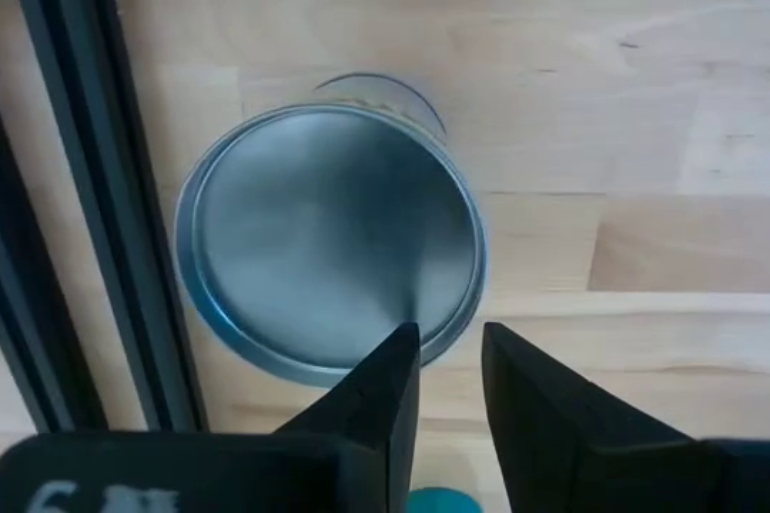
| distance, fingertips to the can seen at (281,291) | 0.046 m. |
